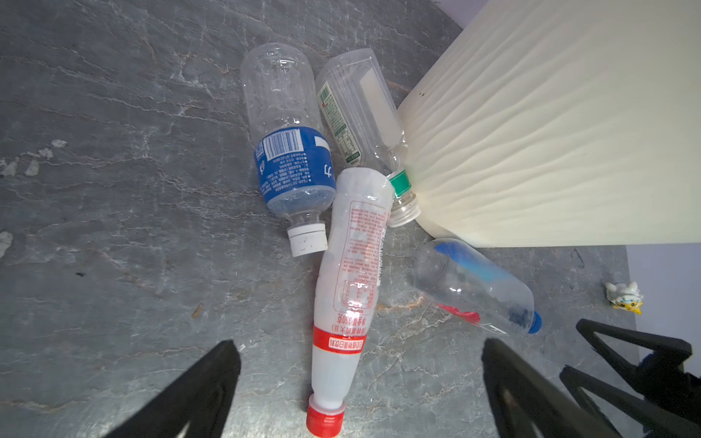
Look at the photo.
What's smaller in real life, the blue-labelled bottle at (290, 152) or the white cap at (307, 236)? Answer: the white cap
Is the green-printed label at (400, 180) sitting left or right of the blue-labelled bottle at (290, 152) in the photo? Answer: right
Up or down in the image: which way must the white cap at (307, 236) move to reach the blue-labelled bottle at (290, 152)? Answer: up
